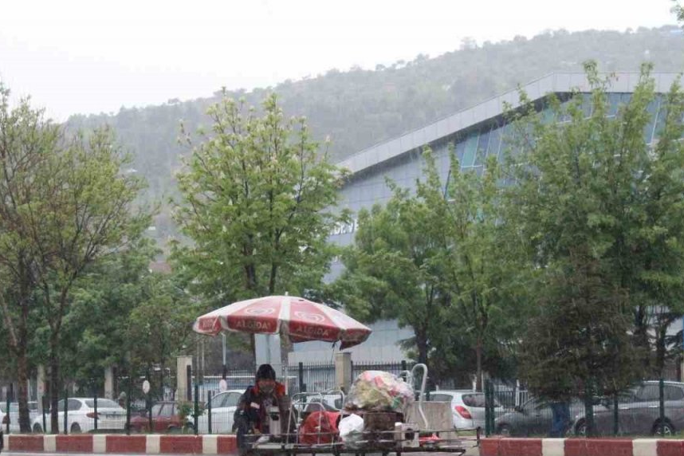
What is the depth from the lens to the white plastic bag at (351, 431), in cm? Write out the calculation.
Edge pixels: (352, 413), (352, 446)
Actual size across the line of sight ≈ 31.9 cm
Apparent size = 446 - 413 = 33 px
Focal length ≈ 1330 px
Distance = focal length * actual size / apparent size = 1330 * 31.9 / 33 = 1285.7 cm
